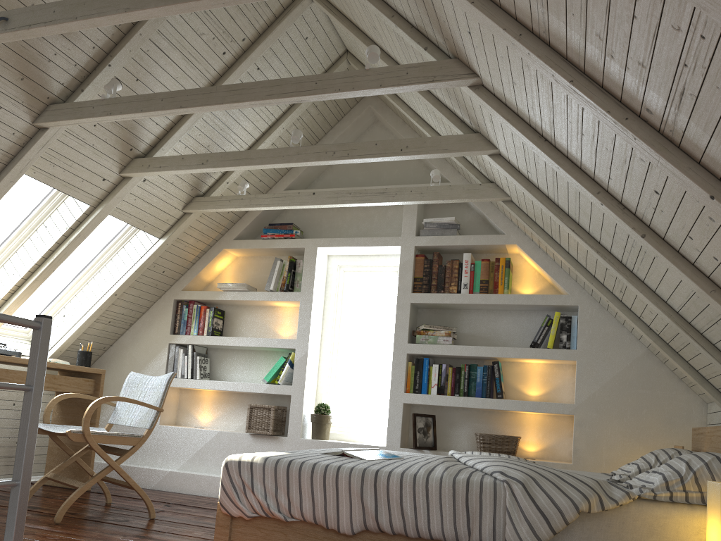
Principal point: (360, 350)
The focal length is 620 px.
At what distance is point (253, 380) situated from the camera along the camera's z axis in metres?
4.56

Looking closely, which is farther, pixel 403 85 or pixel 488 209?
pixel 488 209

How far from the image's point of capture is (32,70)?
2746mm

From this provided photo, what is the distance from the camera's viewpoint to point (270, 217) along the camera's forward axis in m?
4.61

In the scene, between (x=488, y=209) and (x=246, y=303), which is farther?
(x=246, y=303)

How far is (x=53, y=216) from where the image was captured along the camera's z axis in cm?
363

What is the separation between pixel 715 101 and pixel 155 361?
410 cm

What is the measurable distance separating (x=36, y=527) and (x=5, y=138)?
5.97ft

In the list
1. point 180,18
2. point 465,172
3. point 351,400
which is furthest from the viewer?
point 351,400

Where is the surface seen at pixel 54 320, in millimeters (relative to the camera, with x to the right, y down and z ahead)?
(-2147, -212, 4346)

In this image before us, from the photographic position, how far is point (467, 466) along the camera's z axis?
2.56 metres

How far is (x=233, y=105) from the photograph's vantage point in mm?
2599

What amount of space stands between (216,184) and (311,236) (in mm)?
807

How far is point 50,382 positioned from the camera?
381cm

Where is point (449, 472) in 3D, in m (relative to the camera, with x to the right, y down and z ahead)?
(0.30, 0.41, 2.08)

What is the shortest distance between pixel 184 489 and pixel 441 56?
3.24m

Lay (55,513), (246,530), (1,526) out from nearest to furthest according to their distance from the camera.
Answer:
(246,530) < (1,526) < (55,513)

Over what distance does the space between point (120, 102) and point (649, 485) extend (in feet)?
8.81

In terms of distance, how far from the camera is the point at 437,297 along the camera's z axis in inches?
157

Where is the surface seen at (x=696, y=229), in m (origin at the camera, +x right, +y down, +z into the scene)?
(0.96, -0.35, 1.77)

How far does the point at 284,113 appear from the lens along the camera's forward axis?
3.96m

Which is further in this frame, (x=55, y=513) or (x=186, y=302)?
(x=186, y=302)

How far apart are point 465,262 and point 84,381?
2610 mm
